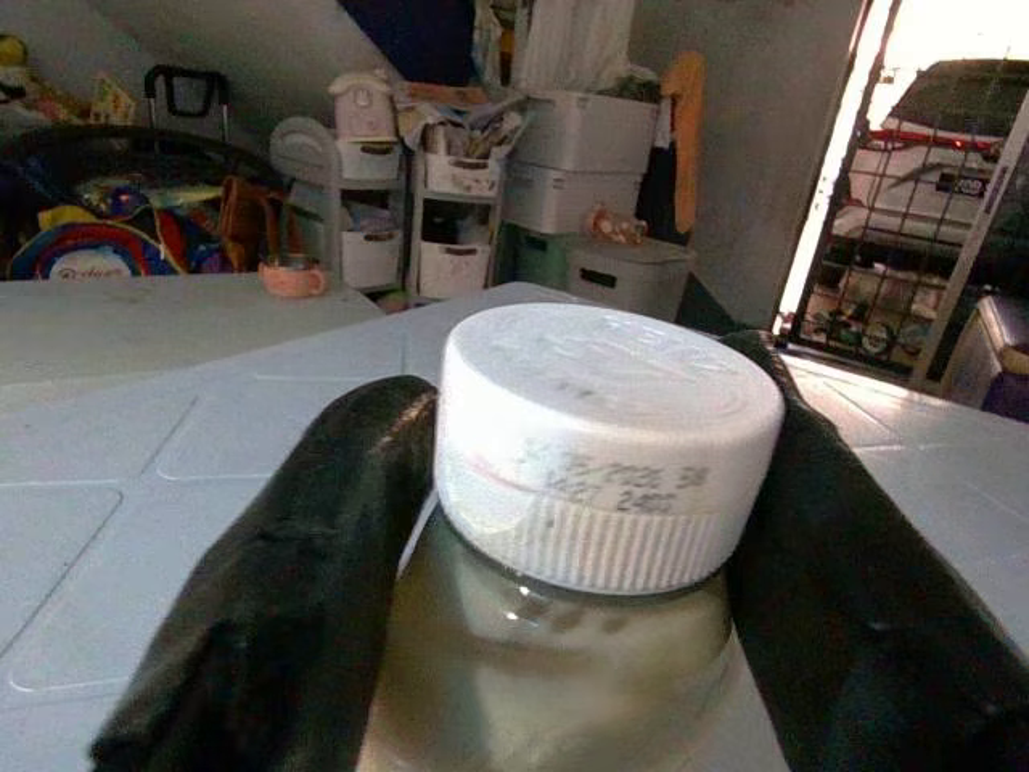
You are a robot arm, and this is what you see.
(1) To bring the white cap @ 605,438 over to the bottle, does the robot need to move it down or up in the image?
Solution: down
(2) Assess: is the white cap @ 605,438 too wide for a finger spread of 6.9 centimetres? Write 1 for yes and 0 for no.
Solution: 0
